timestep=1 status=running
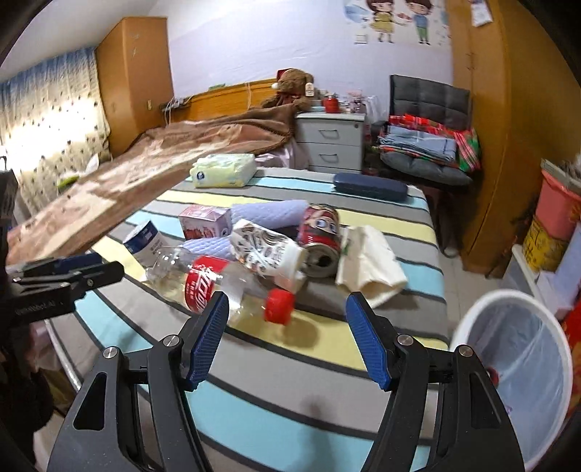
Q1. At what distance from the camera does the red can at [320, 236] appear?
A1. 22.7cm

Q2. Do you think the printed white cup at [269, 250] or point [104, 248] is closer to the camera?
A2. the printed white cup at [269, 250]

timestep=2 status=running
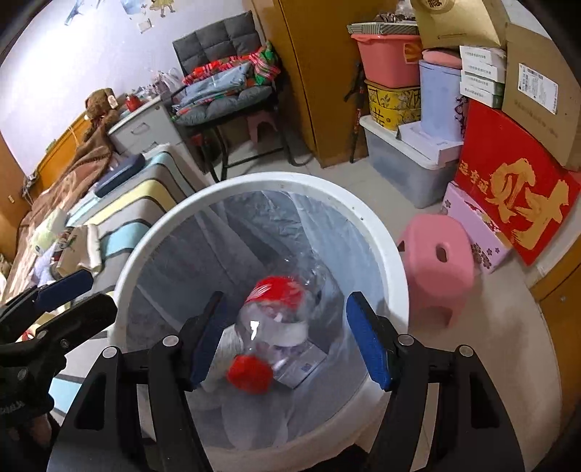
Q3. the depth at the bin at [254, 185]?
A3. 20.6cm

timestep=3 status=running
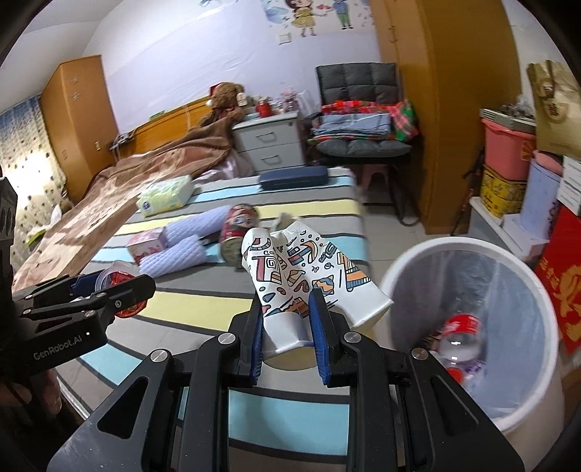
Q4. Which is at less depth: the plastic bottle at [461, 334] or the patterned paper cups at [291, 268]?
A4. the patterned paper cups

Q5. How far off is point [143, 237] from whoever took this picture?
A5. 29.1cm

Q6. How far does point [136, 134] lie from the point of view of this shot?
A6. 155.2cm

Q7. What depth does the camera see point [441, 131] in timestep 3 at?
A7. 63.3cm

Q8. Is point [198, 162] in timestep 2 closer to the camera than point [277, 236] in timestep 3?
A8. no

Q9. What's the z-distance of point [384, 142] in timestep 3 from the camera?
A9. 78.3cm

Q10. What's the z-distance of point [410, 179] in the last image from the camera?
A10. 103.2cm

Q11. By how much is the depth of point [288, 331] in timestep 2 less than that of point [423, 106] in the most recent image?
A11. 49.4cm

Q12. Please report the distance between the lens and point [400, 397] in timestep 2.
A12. 4.5cm

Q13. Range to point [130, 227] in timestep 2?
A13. 23.3cm

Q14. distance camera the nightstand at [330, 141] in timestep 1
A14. 107.7cm

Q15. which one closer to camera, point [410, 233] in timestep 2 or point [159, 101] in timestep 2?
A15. point [410, 233] in timestep 2

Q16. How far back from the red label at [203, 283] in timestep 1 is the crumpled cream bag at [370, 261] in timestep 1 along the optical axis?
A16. 4.3cm

